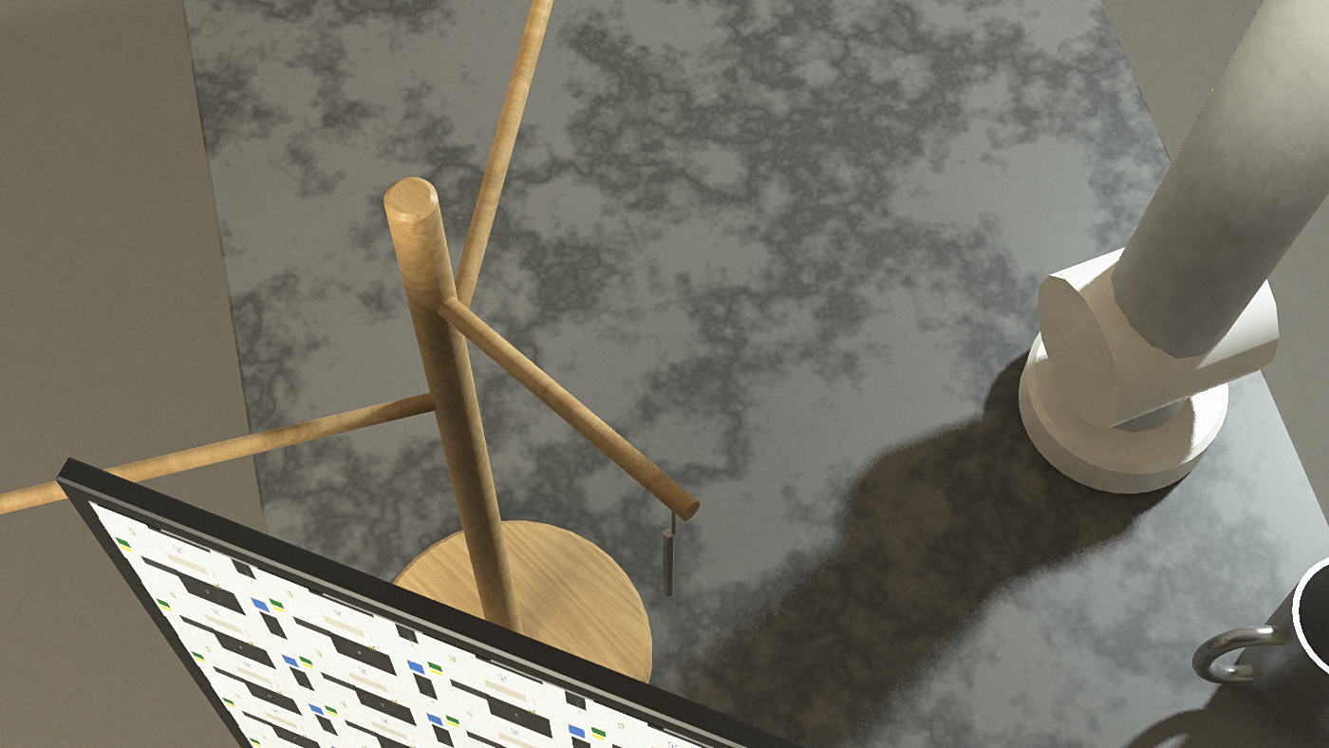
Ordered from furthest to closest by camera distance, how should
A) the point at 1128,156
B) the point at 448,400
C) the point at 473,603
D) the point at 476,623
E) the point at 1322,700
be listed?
1. the point at 1128,156
2. the point at 473,603
3. the point at 1322,700
4. the point at 448,400
5. the point at 476,623

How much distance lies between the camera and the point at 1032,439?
1.087 metres

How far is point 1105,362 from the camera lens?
97.5 cm

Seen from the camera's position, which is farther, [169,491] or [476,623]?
[169,491]

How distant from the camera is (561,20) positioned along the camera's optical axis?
4.040 ft

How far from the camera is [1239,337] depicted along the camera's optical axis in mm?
982

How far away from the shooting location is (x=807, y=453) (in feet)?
3.575

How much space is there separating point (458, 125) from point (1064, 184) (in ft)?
1.239

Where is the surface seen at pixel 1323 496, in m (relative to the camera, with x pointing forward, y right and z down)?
(1.926, 0.666, 0.124)

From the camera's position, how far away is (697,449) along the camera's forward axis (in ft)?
3.579

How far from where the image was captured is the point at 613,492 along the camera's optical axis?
107.9 cm

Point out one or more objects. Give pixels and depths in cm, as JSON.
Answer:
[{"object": "mug", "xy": [1282, 664], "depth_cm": 95.8}]

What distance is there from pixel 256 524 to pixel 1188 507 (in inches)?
43.18

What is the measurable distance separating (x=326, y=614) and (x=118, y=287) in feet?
5.071

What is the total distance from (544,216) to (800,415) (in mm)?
203

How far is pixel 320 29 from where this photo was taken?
1228mm

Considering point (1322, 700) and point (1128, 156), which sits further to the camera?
point (1128, 156)

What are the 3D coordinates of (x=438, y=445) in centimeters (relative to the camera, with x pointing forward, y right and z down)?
(109.2, -13.0, 4.1)
